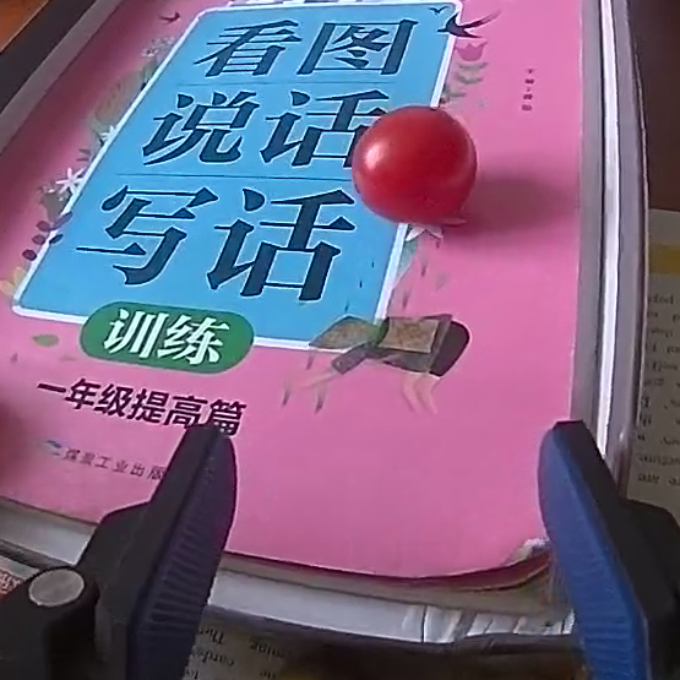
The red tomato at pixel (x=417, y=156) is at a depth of 19 cm.
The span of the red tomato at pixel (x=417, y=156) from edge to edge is 3 cm.
